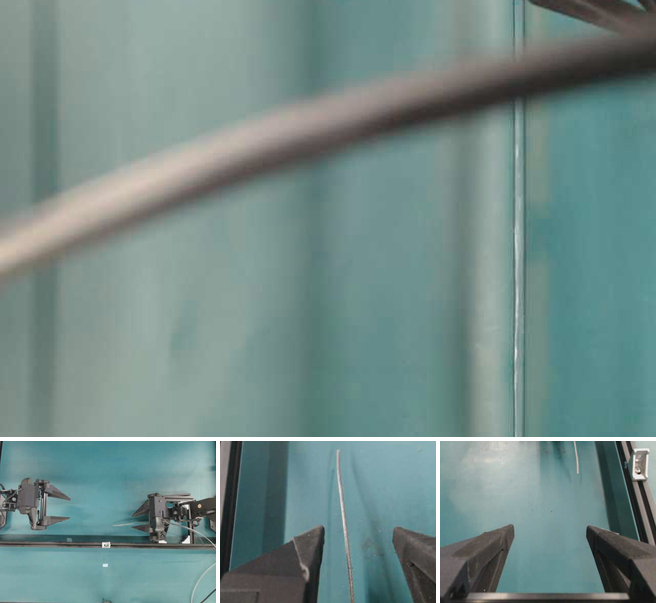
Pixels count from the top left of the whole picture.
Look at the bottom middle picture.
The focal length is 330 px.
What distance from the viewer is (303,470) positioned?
0.743ft

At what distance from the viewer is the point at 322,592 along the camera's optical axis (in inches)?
7.82

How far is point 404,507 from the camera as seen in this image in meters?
0.214

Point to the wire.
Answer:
(345, 538)

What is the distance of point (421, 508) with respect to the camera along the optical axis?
213 mm

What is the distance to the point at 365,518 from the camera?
21.3 centimetres

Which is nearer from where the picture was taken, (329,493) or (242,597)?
(242,597)

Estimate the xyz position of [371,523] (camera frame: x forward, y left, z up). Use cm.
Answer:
(21.2, -2.8, -0.1)

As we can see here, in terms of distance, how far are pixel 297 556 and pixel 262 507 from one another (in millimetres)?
123

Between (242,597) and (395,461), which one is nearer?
(242,597)

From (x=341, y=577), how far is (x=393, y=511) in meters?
0.055

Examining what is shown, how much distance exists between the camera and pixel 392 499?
0.709 ft

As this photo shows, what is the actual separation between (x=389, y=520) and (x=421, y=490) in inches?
1.19

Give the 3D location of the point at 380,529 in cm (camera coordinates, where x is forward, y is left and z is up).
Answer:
(21.0, -3.4, -0.5)

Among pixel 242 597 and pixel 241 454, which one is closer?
pixel 242 597

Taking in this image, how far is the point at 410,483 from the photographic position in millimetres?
219

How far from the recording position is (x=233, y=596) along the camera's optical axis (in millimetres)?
76
